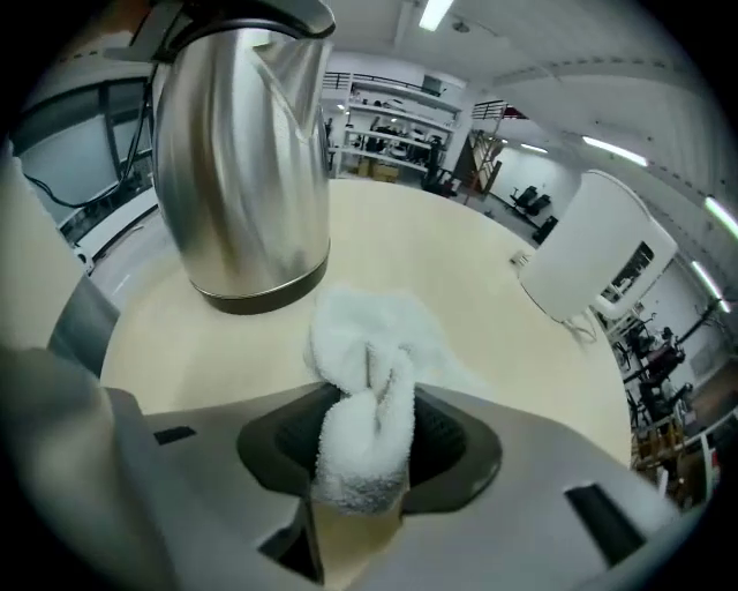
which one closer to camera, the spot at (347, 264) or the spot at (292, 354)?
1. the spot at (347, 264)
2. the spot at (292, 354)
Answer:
2. the spot at (292, 354)
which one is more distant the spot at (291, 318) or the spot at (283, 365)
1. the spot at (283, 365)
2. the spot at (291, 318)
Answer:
2. the spot at (291, 318)
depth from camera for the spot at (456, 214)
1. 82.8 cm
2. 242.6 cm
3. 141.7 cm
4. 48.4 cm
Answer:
4. 48.4 cm
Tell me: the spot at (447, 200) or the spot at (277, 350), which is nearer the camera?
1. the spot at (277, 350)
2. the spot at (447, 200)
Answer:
1. the spot at (277, 350)
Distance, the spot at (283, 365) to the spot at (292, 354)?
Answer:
1.1 cm
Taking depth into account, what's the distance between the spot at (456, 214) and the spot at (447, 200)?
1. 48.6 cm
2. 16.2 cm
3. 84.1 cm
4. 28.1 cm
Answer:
2. 16.2 cm
